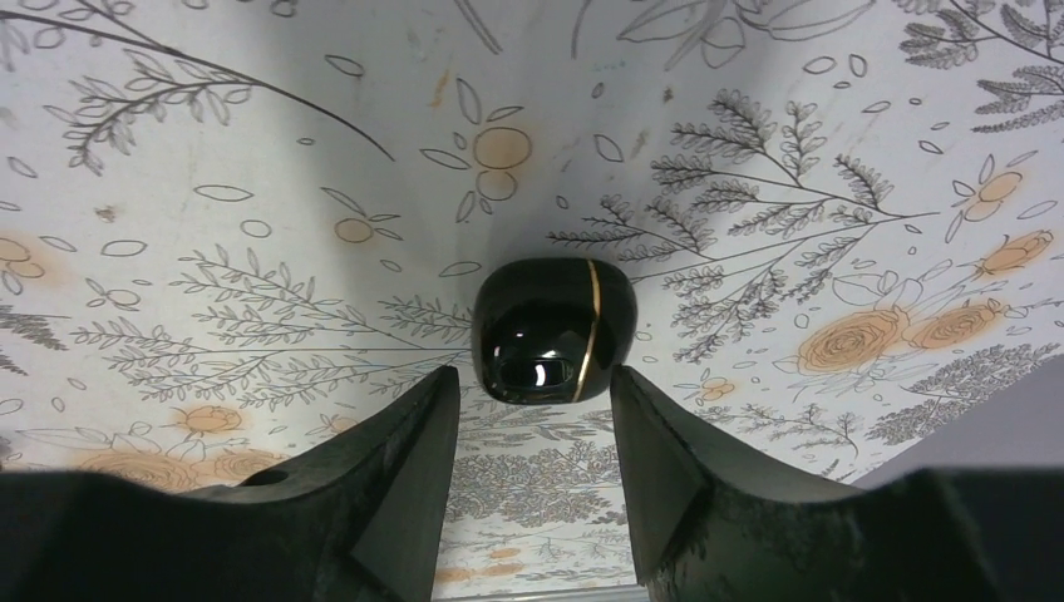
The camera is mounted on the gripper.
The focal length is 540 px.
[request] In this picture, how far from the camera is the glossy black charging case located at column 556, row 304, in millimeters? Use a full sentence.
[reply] Relative to the camera, the glossy black charging case located at column 556, row 304 sits at a depth of 139 millimeters.
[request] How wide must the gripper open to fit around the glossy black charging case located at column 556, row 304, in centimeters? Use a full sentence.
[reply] To fit around the glossy black charging case located at column 556, row 304, the fingers should spread 4.3 centimeters.
